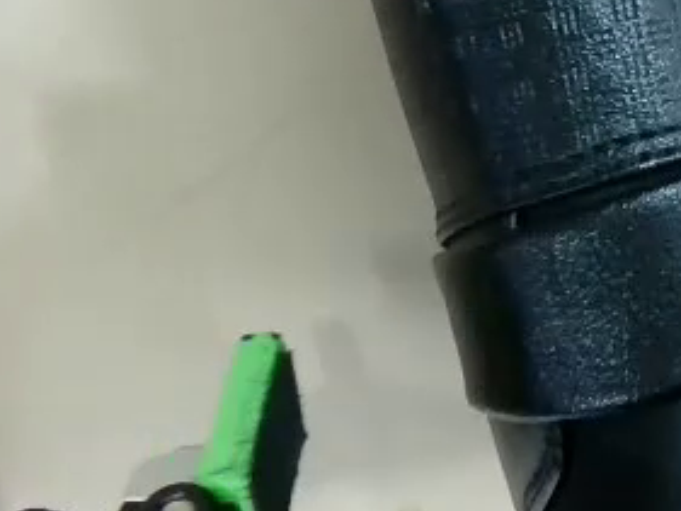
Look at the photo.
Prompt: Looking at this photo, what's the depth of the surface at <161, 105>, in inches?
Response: About 6.5 in from the camera.

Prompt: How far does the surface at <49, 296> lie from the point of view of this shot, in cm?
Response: 19.3 cm.

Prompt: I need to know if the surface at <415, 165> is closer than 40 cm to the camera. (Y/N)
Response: Y

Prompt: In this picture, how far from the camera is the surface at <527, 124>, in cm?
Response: 8.8 cm from the camera.

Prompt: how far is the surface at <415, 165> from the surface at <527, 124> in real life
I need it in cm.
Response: Somewhere around 8.5 cm.

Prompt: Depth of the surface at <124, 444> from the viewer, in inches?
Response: Roughly 8.7 in from the viewpoint.

